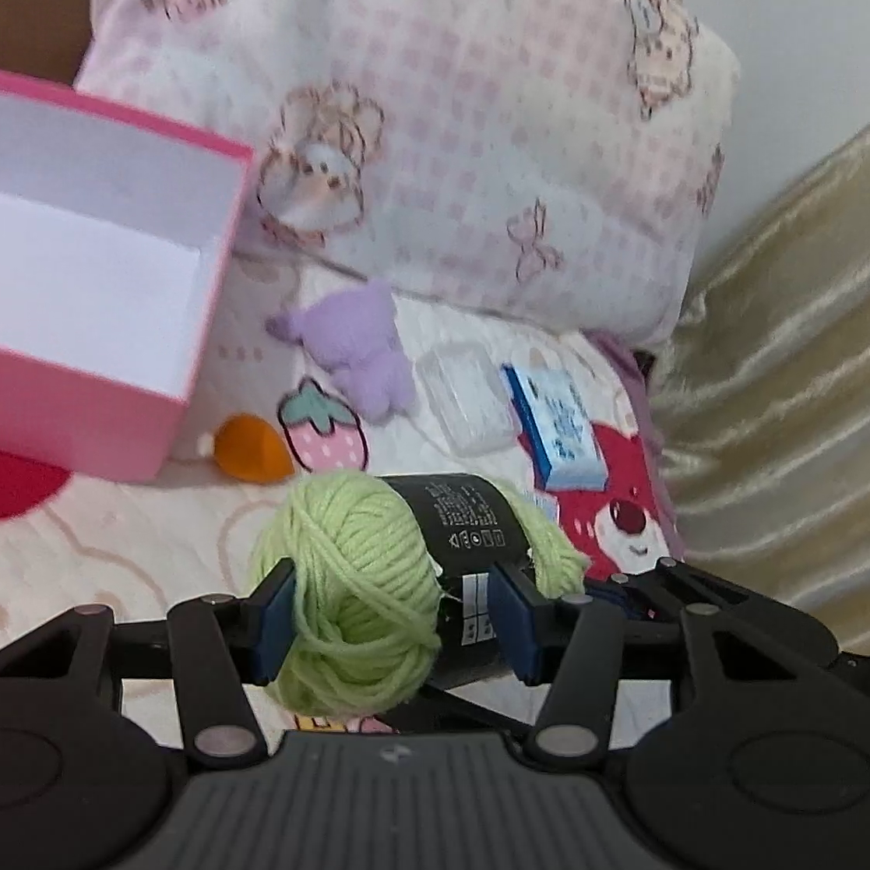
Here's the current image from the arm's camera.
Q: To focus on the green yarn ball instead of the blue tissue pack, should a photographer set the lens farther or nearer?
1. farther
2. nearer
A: 2
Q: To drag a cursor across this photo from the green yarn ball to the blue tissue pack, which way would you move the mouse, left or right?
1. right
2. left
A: 1
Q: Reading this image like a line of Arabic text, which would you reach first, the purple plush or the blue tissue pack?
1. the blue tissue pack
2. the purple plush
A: 1
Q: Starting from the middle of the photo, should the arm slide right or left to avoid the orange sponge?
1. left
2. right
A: 2
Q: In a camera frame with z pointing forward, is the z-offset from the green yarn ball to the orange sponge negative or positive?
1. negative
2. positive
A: 2
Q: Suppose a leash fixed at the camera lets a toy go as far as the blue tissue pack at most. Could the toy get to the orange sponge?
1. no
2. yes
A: 2
